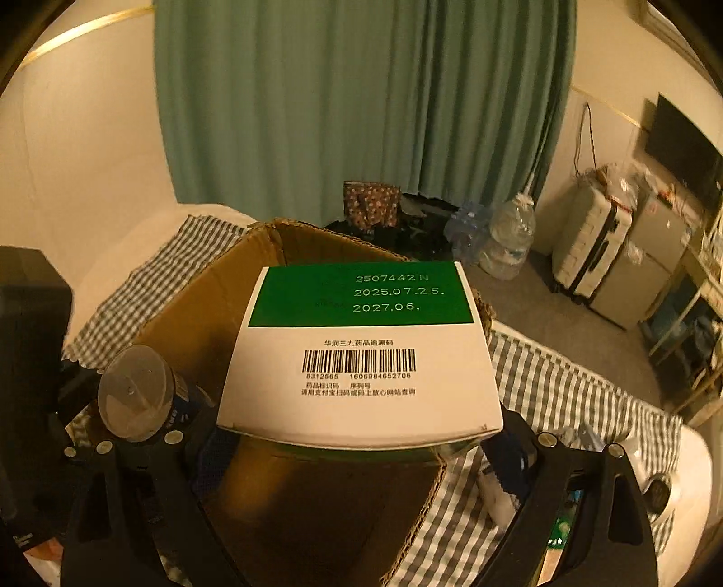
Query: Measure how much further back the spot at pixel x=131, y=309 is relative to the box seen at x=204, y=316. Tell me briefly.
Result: Close to 120 millimetres.
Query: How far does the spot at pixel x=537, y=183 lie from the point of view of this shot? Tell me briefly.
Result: Maybe 1355 millimetres.
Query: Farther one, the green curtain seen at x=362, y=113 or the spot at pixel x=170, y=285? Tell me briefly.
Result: The more distant is the green curtain seen at x=362, y=113.
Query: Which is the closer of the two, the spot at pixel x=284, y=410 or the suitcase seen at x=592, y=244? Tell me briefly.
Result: The nearer one is the spot at pixel x=284, y=410.
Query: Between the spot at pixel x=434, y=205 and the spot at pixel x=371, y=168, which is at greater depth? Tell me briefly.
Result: The more distant is the spot at pixel x=434, y=205.
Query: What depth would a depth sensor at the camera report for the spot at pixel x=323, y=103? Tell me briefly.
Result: Somewhere near 890 millimetres.
